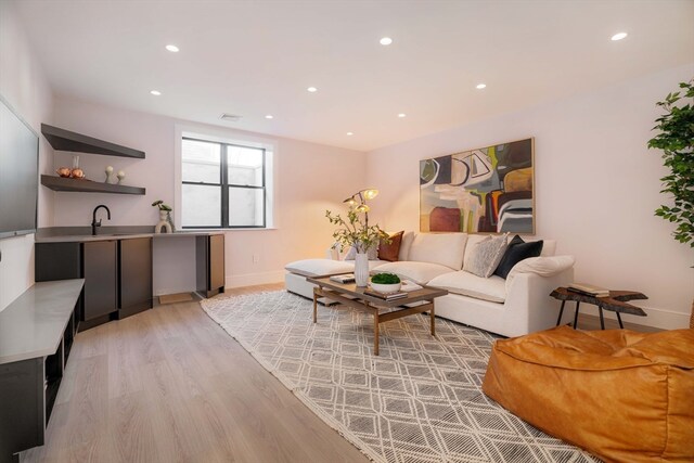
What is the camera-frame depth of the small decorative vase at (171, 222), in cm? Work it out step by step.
Edge pixels: (168, 210), (173, 232)
True size across the line of sight ≈ 31.2 cm
Size in the image = √((173 - 168)² + (232 - 210)²) = 23 px
Focal length ≈ 310 px
Distance from the camera = focal length · true size / size in the image = 310 · 31.2 / 23 = 420.5 cm
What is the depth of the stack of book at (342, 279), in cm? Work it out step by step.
Edge pixels: (329, 279), (355, 278)
True size across the line of sight ≈ 26.7 cm
Size in the image = √((355 - 329)² + (279 - 278)²) = 26 px
Distance from the camera = focal length · true size / size in the image = 310 · 26.7 / 26 = 318.3 cm
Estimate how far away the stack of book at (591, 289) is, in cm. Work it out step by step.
Edge pixels: (568, 286), (609, 295)
True size across the line of sight ≈ 35.0 cm
Size in the image = √((609 - 568)² + (295 - 286)²) = 42 px
Distance from the camera = focal length · true size / size in the image = 310 · 35.0 / 42 = 258.3 cm
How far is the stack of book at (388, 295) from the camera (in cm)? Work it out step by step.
Edge pixels: (364, 293), (406, 296)
True size across the line of sight ≈ 35.4 cm
Size in the image = √((406 - 364)² + (296 - 293)²) = 42 px
Distance from the camera = focal length · true size / size in the image = 310 · 35.4 / 42 = 261.3 cm
